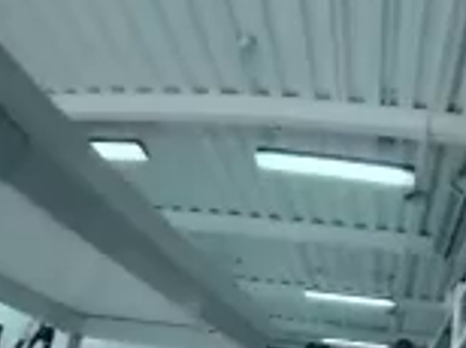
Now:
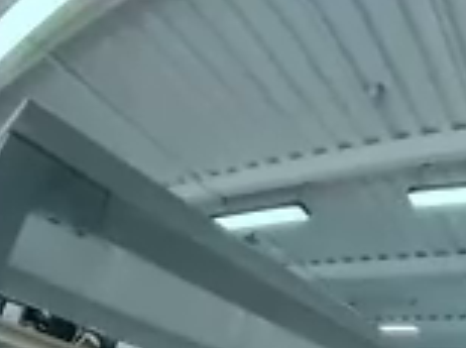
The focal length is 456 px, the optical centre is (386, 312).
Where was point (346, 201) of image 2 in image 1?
[188, 148]
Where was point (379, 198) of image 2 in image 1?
[224, 151]
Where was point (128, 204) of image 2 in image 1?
[48, 152]
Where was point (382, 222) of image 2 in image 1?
[221, 176]
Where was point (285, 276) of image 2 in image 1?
[181, 245]
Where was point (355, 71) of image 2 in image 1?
[231, 17]
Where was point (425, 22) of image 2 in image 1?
out of view
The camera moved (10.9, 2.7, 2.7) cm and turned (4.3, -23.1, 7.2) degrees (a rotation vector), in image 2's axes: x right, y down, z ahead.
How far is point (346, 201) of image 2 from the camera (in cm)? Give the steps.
Same point in image 1: (188, 148)
Lens distortion: too large to triangulate
Depth ≈ 428.8 cm
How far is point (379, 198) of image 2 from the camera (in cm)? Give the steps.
Same point in image 1: (224, 151)
Lens distortion: too large to triangulate
Depth ≈ 415.4 cm
